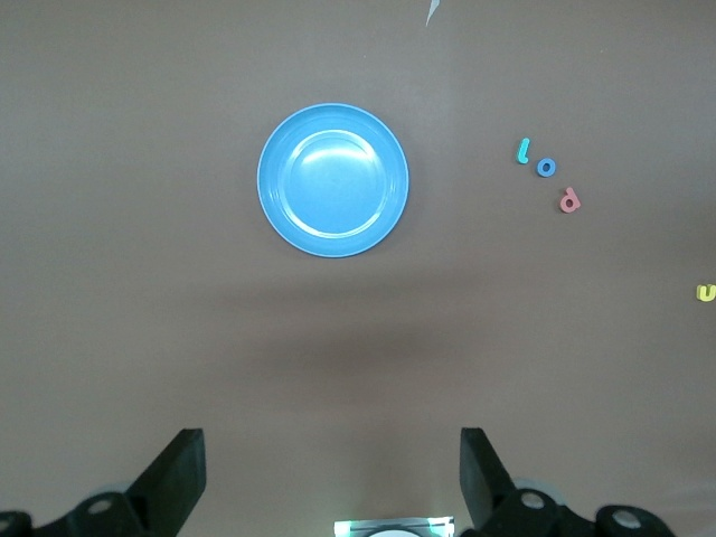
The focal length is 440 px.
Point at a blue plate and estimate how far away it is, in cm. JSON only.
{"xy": [331, 165], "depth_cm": 58.1}
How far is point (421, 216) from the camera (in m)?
0.60
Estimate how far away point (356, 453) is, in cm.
67.4
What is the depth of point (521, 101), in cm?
57.7
